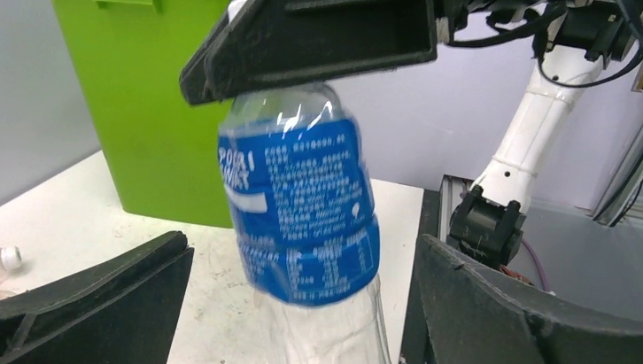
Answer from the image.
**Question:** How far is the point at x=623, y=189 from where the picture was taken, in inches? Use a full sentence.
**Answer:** Along the camera's viewing axis, the point at x=623, y=189 is 27.3in out.

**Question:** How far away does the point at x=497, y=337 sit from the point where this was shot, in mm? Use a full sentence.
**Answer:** Seen from the camera, the point at x=497, y=337 lies at a depth of 81mm.

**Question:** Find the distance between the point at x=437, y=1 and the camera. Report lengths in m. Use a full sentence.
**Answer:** The point at x=437, y=1 sits 0.150m from the camera.

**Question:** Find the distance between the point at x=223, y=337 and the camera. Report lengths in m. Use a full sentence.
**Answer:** The z-distance from the camera to the point at x=223, y=337 is 0.457m.

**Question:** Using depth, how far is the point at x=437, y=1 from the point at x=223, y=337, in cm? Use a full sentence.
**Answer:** A string stretched from the point at x=437, y=1 to the point at x=223, y=337 would measure 43.4cm.

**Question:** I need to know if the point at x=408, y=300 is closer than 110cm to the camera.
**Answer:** yes

